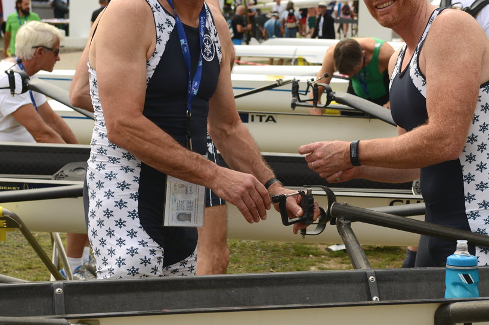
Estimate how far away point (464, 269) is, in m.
2.19
